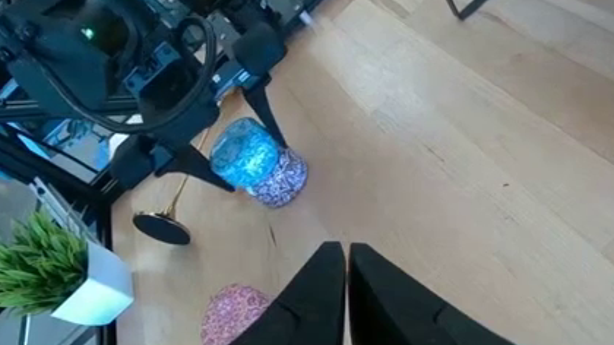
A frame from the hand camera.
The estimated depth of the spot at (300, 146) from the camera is 0.509m.
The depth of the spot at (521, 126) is 0.358m.
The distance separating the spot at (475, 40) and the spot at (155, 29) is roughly 0.278m.
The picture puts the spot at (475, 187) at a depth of 0.354m.
